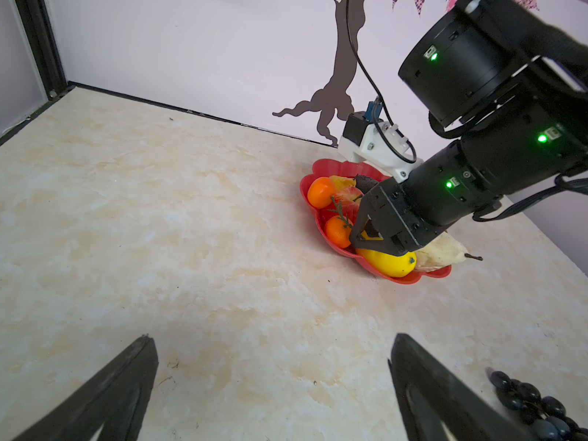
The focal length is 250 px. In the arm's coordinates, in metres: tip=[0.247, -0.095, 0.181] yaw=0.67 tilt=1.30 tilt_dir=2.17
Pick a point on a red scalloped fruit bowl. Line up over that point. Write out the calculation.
Red scalloped fruit bowl: at (333, 167)
Spot straight below the gripper: (220, 430)
Gap right in the picture: about 0.154 m
Gap up in the picture: about 0.354 m
Picture right, in the arm's axes = (cos(yaw), sin(yaw)) = (cos(0.67), sin(0.67)) = (0.784, 0.621)
Picture up, in the arm's axes = (-sin(yaw), cos(yaw)) = (-0.621, 0.784)
Move = gap right * picture right + gap up * picture up = 0.154 * (0.784, 0.621) + 0.354 * (-0.621, 0.784) = (-0.099, 0.373) m
New position = tip + move = (0.247, -0.095) + (-0.099, 0.373) = (0.148, 0.278) m
Length of the move = sqrt((-0.099)^2 + 0.373^2) = 0.386 m
Lined up already (within 0.02 m)? 0.386 >= 0.02, so no
